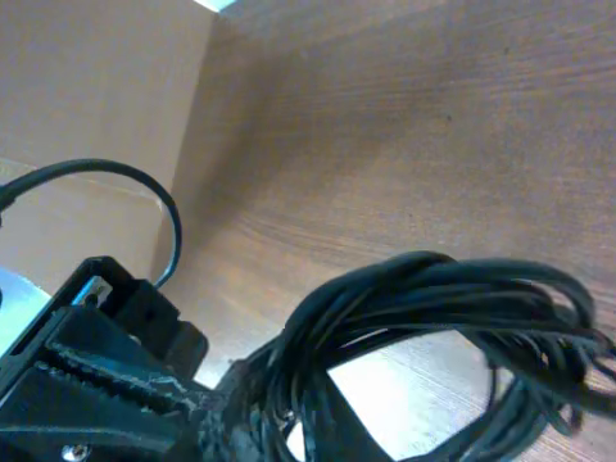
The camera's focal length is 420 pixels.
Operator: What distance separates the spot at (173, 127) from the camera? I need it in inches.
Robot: 33.0
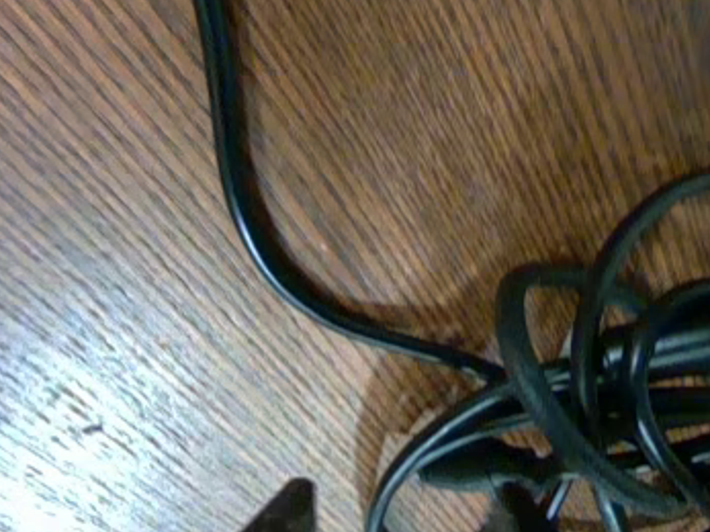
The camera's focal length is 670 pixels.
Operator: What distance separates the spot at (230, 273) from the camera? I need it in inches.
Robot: 4.2
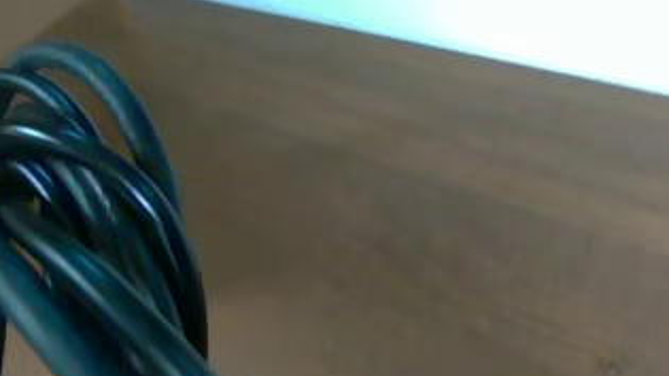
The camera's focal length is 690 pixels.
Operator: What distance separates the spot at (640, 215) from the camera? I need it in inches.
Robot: 18.2
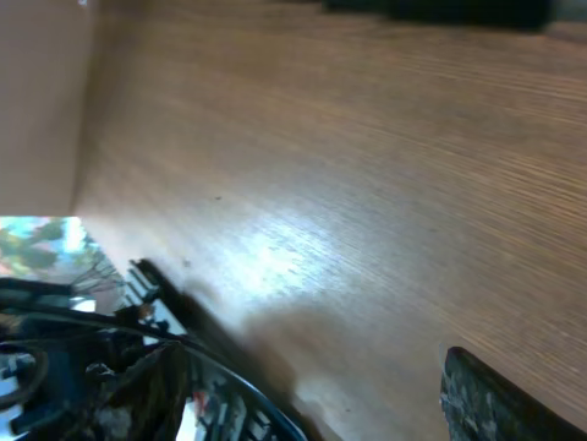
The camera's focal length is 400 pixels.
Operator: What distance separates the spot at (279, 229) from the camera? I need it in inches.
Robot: 14.3
